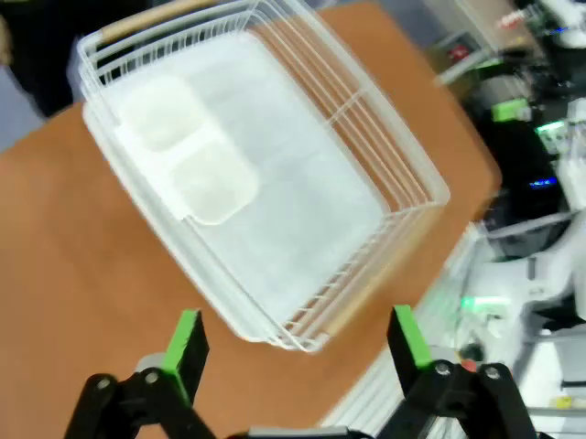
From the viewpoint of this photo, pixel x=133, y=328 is 14.2 in away.
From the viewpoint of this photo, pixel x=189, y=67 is 17.9 in away.
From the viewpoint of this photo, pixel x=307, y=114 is 20.7 in away.
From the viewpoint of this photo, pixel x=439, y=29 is 79.7 in away.
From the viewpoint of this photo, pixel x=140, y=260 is 15.1 in away.
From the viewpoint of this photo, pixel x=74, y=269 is 13.5 in away.
